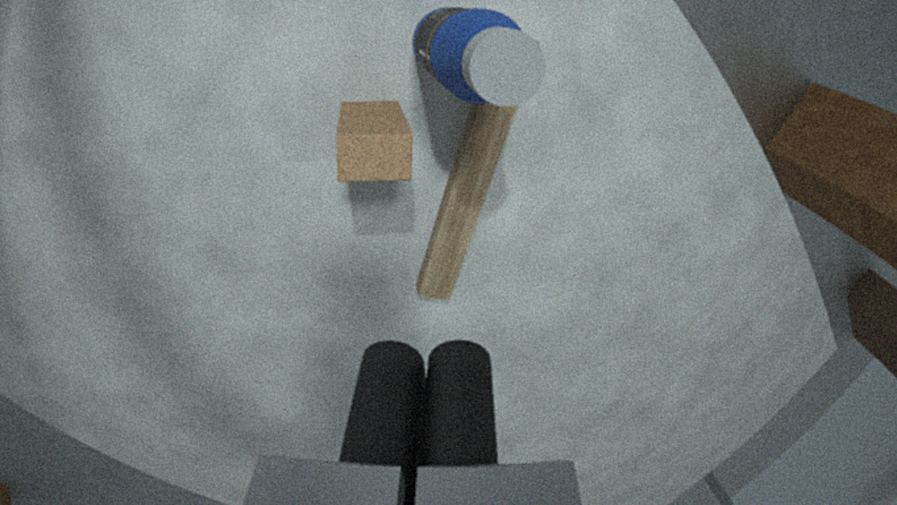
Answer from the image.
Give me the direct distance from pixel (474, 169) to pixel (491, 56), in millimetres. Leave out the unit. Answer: 137
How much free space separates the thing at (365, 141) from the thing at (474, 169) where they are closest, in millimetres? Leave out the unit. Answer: 42
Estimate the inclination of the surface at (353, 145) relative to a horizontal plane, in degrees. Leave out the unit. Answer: 0
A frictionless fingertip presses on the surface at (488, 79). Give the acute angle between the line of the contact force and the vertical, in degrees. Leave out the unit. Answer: 0
